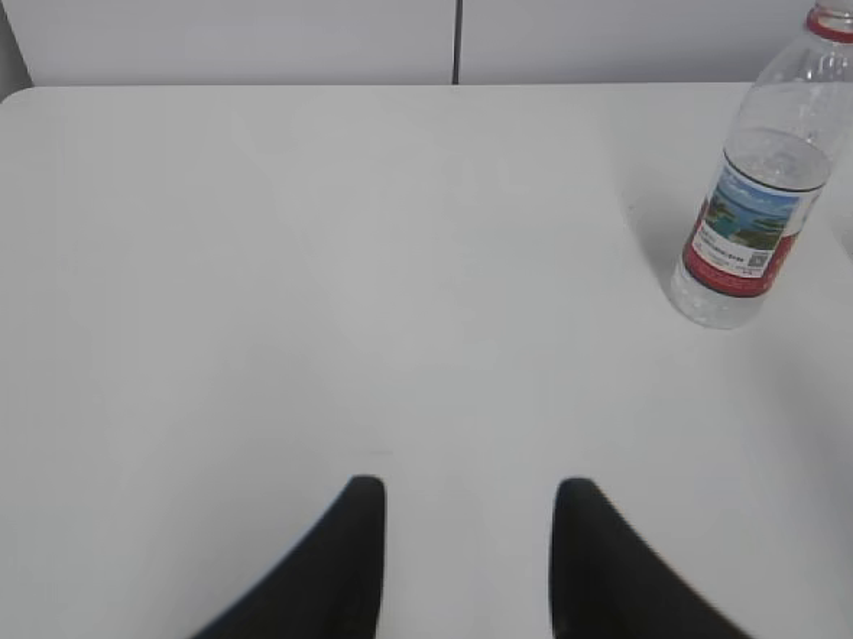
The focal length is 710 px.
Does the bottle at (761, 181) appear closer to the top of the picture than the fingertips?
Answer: Yes.
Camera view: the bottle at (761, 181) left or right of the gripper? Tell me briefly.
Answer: The bottle at (761, 181) lies to the gripper's right.
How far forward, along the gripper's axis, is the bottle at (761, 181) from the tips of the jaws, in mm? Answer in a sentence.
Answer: Counting only the direction the gripper points, the bottle at (761, 181) is ahead of the jaw tips by 314 millimetres.
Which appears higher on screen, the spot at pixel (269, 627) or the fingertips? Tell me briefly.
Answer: In the shot, the fingertips appear higher than the spot at pixel (269, 627).
